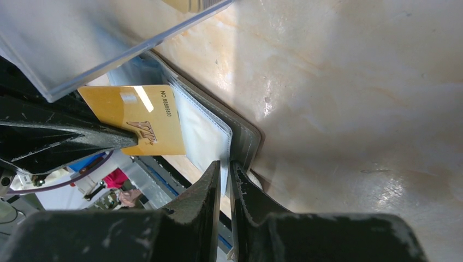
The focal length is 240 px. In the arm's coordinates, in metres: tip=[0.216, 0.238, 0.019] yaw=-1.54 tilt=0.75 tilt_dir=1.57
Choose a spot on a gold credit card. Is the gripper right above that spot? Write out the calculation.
Gold credit card: pixel (135, 108)
Spot straight below the gripper: (225, 165)
Gap right in the image ≈ -0.064 m
Gap up in the image ≈ 0.018 m
Image right, in the arm's axes = (cos(yaw), sin(yaw)) = (cos(-1.54), sin(-1.54)) = (0.031, -1.000)
Image up, in the arm's axes = (-sin(yaw), cos(yaw)) = (1.000, 0.031)
Move = gap right × image right + gap up × image up = -0.064 × (0.031, -1.000) + 0.018 × (1.000, 0.031) = (0.016, 0.065) m
Goal = tip + move = (0.216, 0.238) + (0.016, 0.065) = (0.232, 0.303) m
Length of the move = √(0.016² + 0.065²) = 0.067 m
Lined up (within 0.02 m)? 0.067 ≥ 0.02, so no
